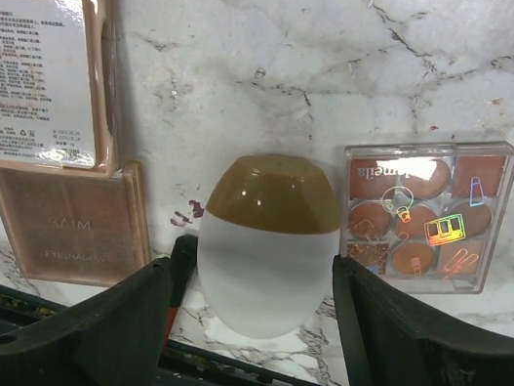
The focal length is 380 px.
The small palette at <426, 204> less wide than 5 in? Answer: Yes
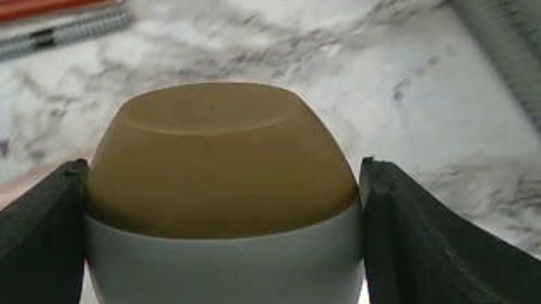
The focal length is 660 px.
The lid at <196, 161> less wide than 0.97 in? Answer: No
